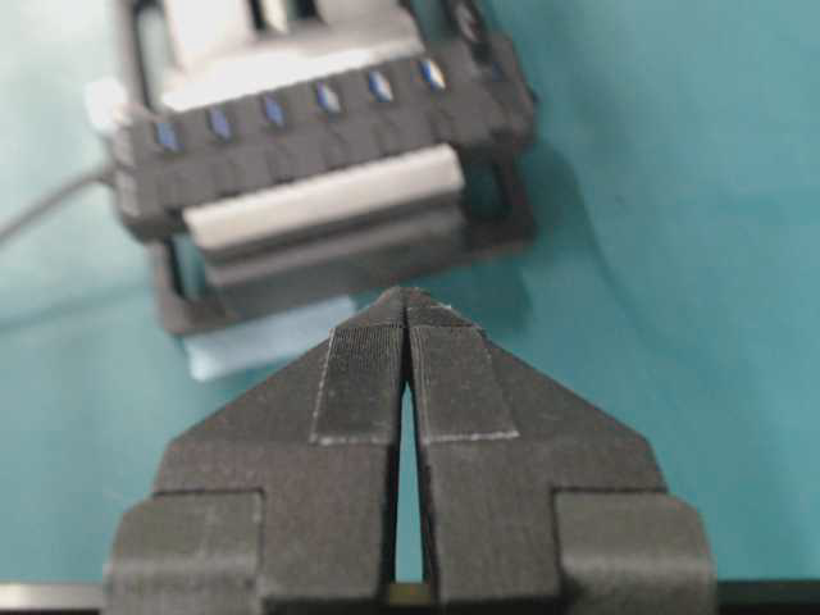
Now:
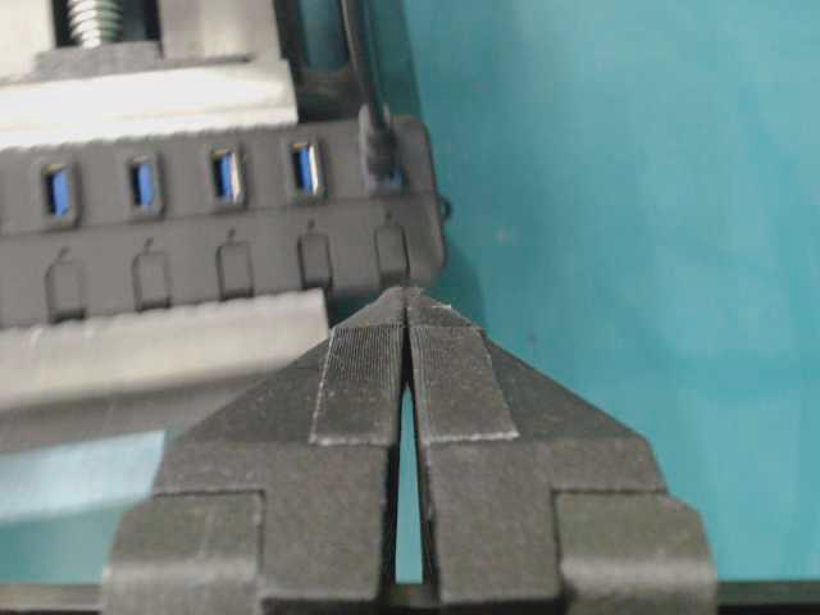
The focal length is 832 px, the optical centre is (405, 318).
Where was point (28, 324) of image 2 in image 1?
[260, 189]
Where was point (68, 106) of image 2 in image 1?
[272, 60]
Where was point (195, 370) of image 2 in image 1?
[371, 207]
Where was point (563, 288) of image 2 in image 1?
[638, 168]
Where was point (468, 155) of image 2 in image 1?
[549, 86]
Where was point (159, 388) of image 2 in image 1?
[348, 223]
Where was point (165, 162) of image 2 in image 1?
[337, 82]
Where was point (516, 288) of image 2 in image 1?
[601, 172]
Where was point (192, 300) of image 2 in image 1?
[364, 162]
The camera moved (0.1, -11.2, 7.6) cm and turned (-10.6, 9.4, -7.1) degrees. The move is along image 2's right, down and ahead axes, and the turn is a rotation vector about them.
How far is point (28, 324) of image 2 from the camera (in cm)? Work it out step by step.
Same point in image 1: (260, 189)
Lens distortion: small
Without the rotation = (260, 189) rotated by (10.6, -9.4, 7.1) degrees = (132, -13)
Disparity in y = -13 - 324 = -337 px
Pixels from centre = -13 - 318 = -331 px
Depth = (focal length * move down - pixels from centre * move ahead) / disparity = (832 * (-11.2) - (-331) * 7.6) / (-337) = (-9318.4 - (-2515.6)) / (-337) = -6802.8 / (-337) = 20.2 cm
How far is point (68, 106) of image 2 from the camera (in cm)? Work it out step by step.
Same point in image 1: (272, 60)
Lens distortion: small
Without the rotation = (272, 60) rotated by (10.6, -9.4, 7.1) degrees = (157, -162)
Disparity in y = -162 - 106 = -268 px
Pixels from centre = -162 - 318 = -480 px
Depth = (focal length * move down - pixels from centre * move ahead) / disparity = (832 * (-11.2) - (-480) * 7.6) / (-268) = (-9318.4 - (-3648)) / (-268) = -5670.4 / (-268) = 21.2 cm
